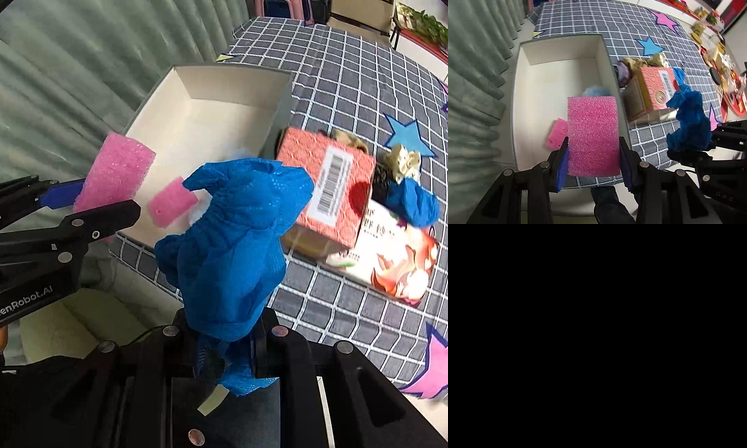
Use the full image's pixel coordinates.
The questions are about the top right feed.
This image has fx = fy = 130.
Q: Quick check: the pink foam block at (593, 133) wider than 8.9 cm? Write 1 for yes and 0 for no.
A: 0
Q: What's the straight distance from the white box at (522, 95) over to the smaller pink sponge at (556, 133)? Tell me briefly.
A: Roughly 11.5 cm.
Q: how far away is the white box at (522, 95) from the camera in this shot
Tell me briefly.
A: The camera is 25.1 cm from the white box at (522, 95).
